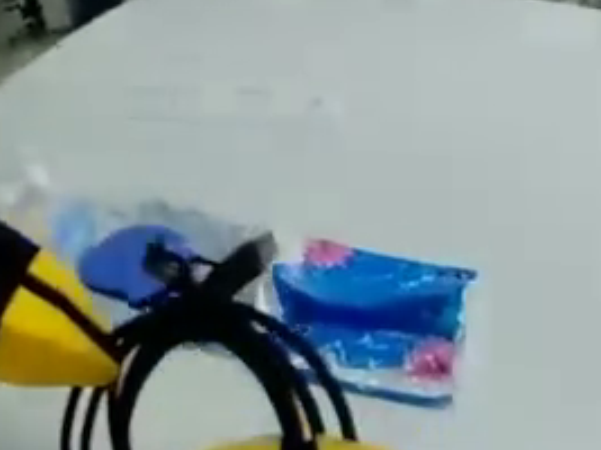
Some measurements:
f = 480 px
estimated 3D distance, the surface at (x=395, y=39) to the surface at (x=343, y=82) (mm) ... 167
the surface at (x=343, y=82) camera distance (mm) ... 576
range to the surface at (x=156, y=5) (mm) ... 1013
the surface at (x=395, y=39) depth (mm) ... 671
